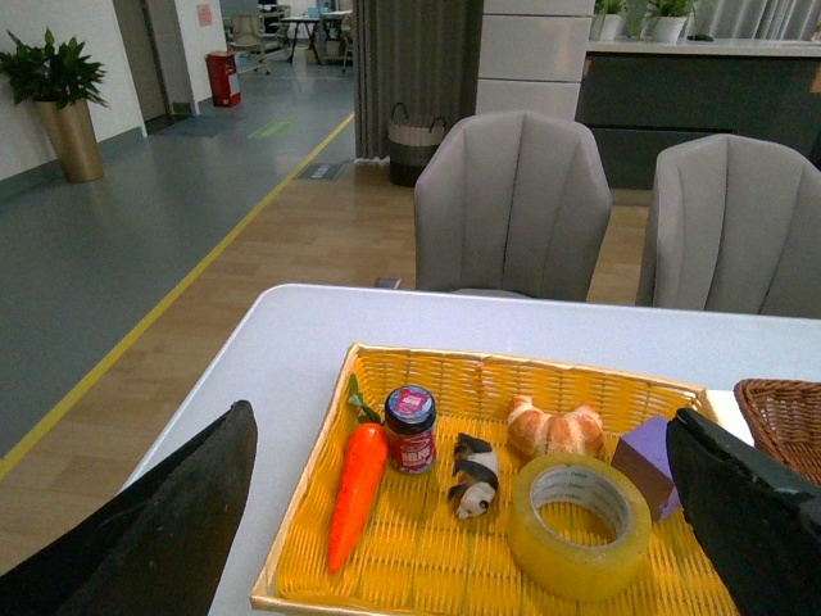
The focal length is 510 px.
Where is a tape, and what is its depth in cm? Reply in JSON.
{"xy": [574, 571], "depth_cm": 37.6}
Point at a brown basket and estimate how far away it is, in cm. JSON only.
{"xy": [779, 410], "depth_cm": 54.1}
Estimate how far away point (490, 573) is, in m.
0.416
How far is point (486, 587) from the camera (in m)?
0.405
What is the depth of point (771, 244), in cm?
97.8
